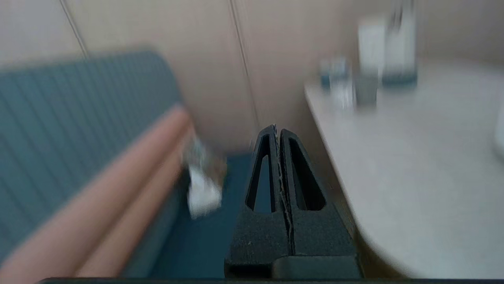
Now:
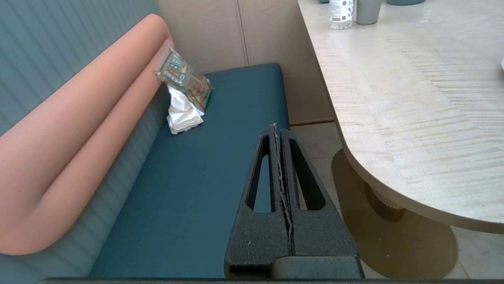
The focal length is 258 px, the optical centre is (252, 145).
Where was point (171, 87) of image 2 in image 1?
[192, 169]
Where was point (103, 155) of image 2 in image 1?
[127, 239]
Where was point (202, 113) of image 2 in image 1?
[221, 196]
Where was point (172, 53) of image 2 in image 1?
[193, 138]
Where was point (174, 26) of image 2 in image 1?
[196, 116]
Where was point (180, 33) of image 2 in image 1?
[201, 121]
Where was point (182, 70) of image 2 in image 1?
[203, 151]
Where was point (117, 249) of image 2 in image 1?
out of view
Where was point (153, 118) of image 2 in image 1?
[175, 199]
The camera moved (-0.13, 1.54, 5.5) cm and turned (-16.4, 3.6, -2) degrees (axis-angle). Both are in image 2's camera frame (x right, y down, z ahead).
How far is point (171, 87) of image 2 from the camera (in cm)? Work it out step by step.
Match in image 1: (192, 169)
Lens distortion: small
Without the rotation = (192, 169) rotated by (16.4, -3.6, 2) degrees = (174, 92)
Disparity in y = 92 − 87 = 5 px, too small to triangulate
Depth by eye ≈ 109.1 cm
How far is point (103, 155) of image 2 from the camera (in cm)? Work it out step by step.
Match in image 1: (127, 239)
Lens distortion: small
Without the rotation = (127, 239) rotated by (16.4, -3.6, 2) degrees = (112, 159)
Disparity in x = 112 − 103 = 9 px, too small to triangulate
Depth by eye ≈ 72.5 cm
